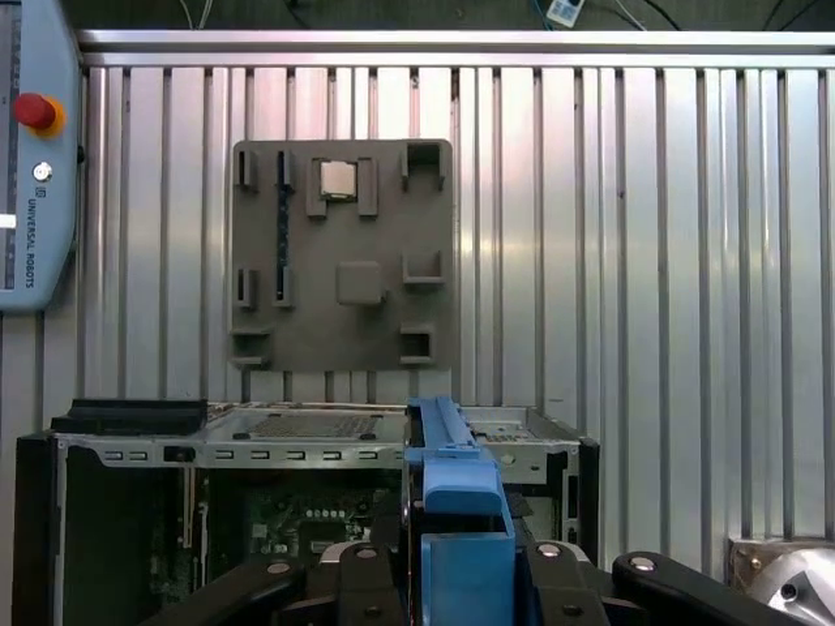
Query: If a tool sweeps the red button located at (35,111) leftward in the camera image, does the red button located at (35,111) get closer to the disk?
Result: no
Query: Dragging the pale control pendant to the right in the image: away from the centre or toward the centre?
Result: toward the centre
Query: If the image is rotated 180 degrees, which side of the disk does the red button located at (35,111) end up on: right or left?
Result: right
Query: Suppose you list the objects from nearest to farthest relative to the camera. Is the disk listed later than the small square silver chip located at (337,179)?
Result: no
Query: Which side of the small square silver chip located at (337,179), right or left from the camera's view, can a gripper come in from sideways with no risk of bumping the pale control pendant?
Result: right
